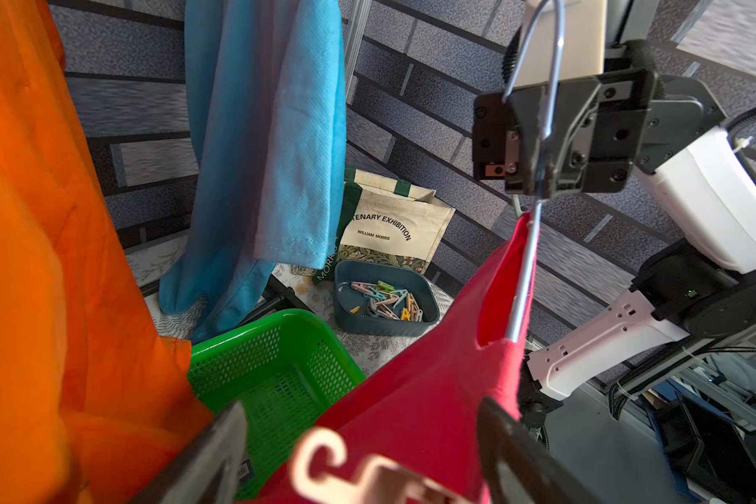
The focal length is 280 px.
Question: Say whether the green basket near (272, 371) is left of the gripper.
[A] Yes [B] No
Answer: [A]

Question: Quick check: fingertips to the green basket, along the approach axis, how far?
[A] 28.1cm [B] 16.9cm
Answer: [A]

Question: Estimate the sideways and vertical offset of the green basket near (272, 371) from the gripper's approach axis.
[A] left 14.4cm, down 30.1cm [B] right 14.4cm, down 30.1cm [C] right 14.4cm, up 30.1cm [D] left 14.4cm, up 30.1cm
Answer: [A]

